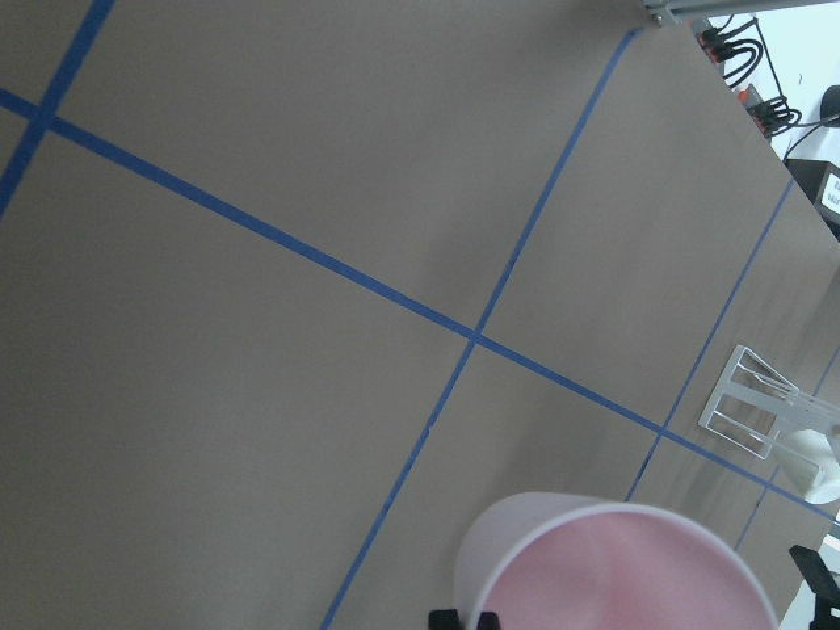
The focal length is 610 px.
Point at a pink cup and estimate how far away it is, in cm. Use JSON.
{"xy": [515, 550], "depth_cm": 22.7}
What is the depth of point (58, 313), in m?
0.402
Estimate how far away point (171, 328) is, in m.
0.445
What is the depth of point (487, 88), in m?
0.535
